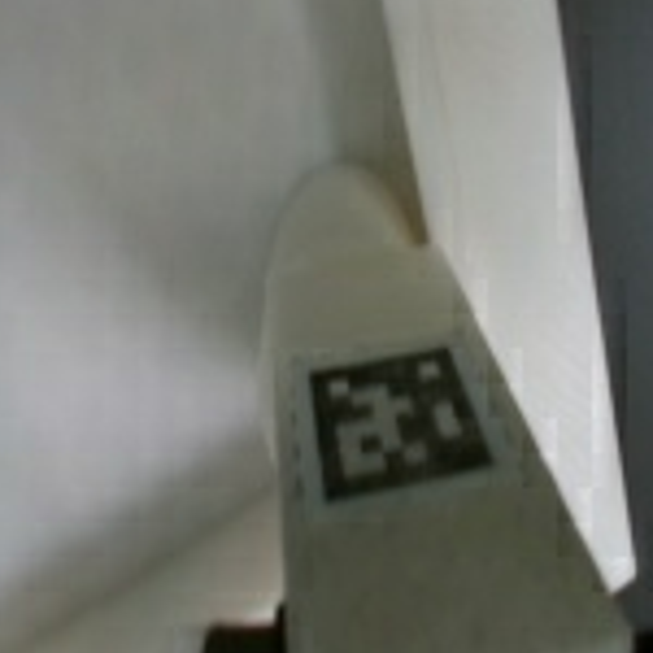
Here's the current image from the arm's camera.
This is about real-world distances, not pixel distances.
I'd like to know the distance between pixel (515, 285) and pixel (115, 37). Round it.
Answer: About 8 centimetres, straight-line.
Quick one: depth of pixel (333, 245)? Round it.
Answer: Roughly 12 centimetres.
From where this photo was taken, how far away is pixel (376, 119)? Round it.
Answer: Its depth is about 14 centimetres.
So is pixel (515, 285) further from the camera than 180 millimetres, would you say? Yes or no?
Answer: no
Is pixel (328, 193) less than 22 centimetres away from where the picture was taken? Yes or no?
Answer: yes
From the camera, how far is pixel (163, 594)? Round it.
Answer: The camera is 15 centimetres from pixel (163, 594).
